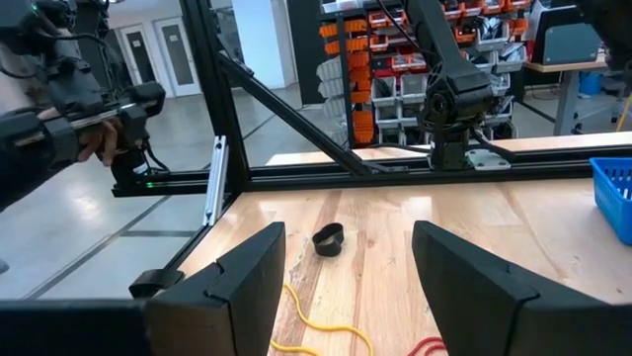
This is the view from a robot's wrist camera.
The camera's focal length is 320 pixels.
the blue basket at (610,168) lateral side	right
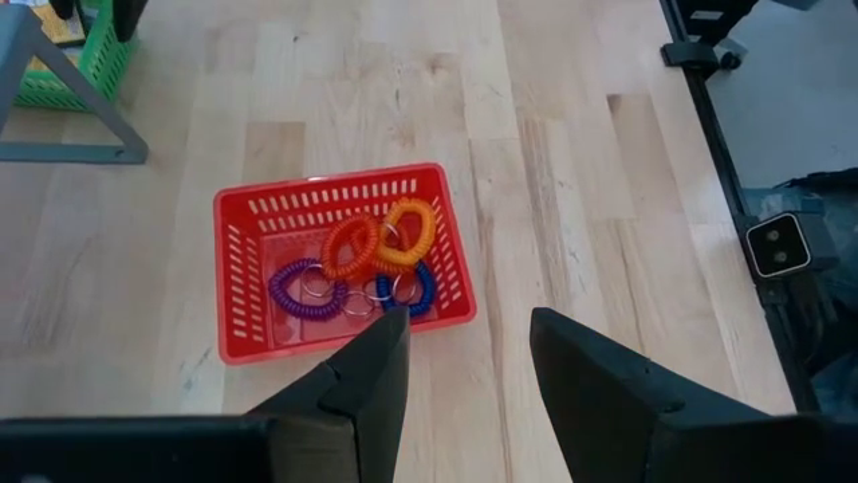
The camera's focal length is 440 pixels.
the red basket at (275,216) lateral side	left
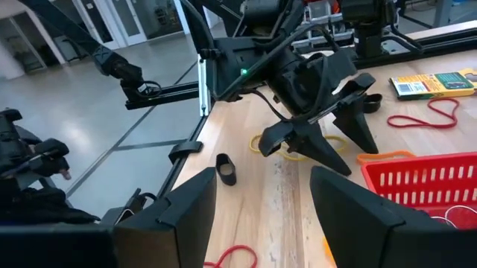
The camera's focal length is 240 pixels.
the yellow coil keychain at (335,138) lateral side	right
